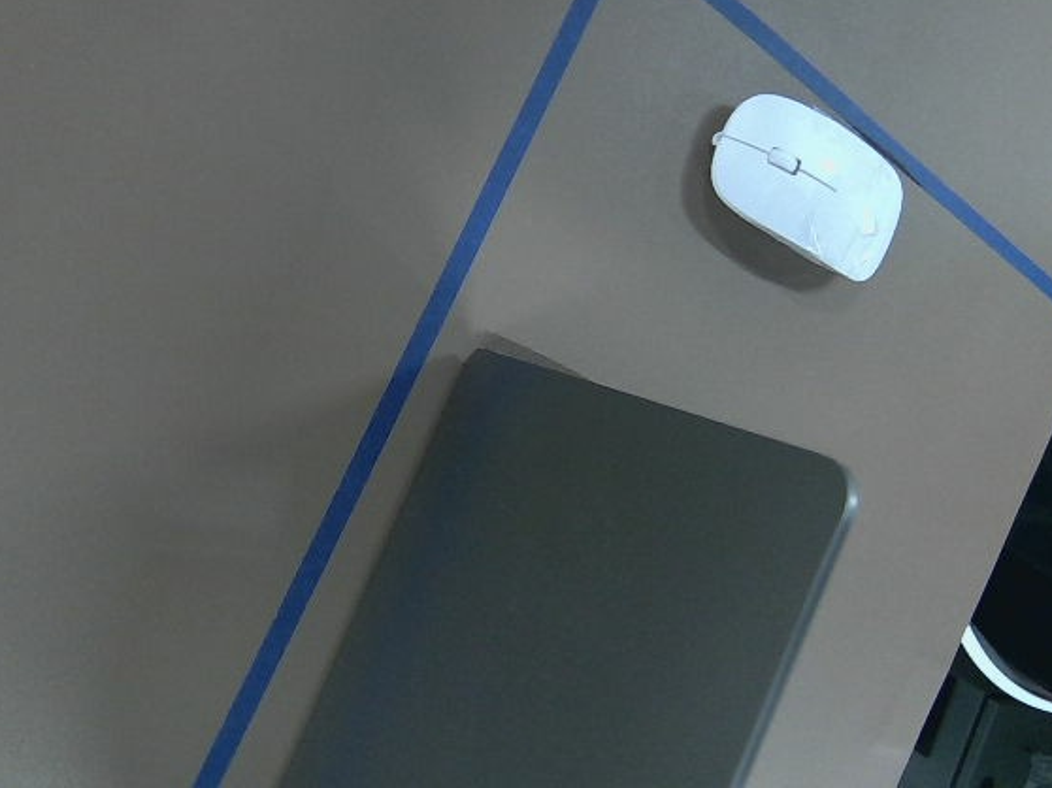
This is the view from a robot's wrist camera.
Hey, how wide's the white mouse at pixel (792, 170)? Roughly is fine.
I'd estimate 6 cm.
